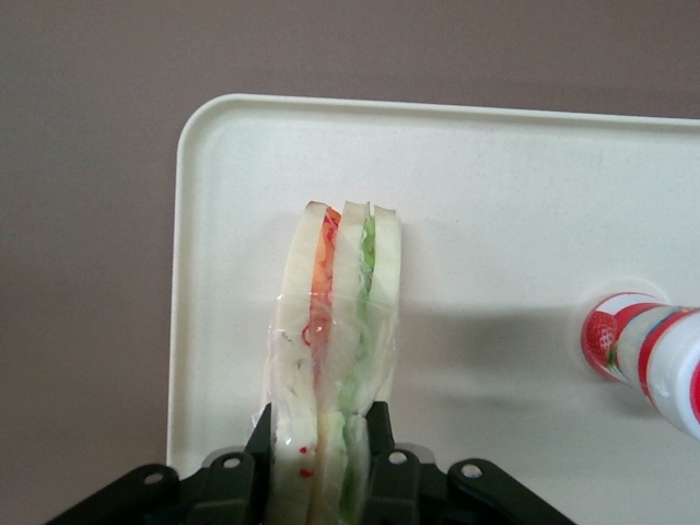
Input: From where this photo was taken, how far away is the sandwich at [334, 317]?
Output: 14.3 cm
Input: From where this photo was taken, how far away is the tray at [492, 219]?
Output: 23.5 cm
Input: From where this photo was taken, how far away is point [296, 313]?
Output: 14.6 cm
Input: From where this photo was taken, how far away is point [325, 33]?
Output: 23.6 cm
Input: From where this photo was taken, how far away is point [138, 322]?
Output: 25.4 cm
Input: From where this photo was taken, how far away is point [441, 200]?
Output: 23.5 cm
